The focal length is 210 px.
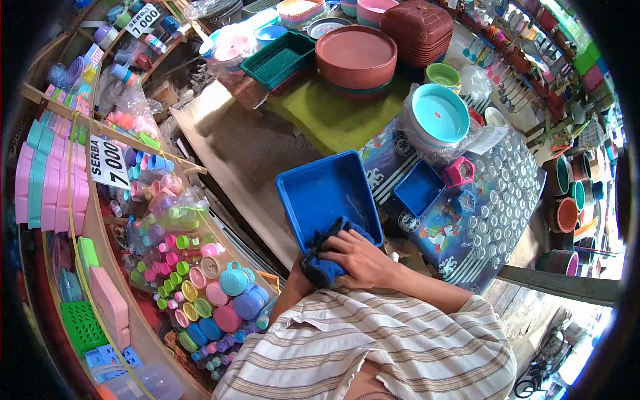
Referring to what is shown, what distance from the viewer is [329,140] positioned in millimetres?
1011

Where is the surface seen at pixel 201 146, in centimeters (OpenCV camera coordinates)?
(-100.3, -41.4, 152.0)

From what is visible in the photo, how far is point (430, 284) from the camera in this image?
1.114 ft

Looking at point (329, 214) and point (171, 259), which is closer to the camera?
point (329, 214)

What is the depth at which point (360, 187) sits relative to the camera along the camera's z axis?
421 millimetres

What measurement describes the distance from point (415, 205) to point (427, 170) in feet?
0.624

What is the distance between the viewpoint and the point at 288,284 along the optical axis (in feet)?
1.456

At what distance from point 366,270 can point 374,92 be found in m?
1.000

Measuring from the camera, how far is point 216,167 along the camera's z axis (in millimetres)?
1472

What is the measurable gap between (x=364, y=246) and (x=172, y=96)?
279.1cm

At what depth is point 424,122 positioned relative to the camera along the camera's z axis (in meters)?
0.764

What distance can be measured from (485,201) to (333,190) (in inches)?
40.73

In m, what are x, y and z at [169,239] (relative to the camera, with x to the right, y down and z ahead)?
(-0.626, 0.190, 0.684)

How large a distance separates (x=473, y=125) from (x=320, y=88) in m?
0.868

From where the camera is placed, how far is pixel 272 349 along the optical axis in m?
0.253

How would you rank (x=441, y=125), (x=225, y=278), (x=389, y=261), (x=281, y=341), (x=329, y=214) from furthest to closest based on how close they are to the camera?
(x=441, y=125)
(x=225, y=278)
(x=329, y=214)
(x=389, y=261)
(x=281, y=341)

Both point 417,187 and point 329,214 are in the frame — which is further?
point 417,187

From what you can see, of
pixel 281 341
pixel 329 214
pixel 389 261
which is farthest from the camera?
pixel 329 214

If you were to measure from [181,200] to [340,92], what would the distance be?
960 millimetres

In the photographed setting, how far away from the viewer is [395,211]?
0.953 meters

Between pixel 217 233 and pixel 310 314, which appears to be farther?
pixel 217 233

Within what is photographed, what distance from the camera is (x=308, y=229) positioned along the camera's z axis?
39.9cm

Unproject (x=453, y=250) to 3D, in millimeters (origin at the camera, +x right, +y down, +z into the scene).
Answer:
(692, 286, 860)
